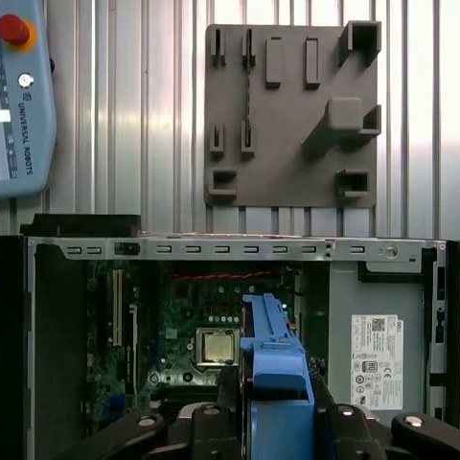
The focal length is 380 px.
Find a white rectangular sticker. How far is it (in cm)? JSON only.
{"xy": [377, 350], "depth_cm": 30.6}
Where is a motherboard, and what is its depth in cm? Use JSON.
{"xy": [164, 321], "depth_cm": 44.3}
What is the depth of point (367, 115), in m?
0.442
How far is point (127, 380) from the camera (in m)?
0.376
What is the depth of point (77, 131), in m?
0.454
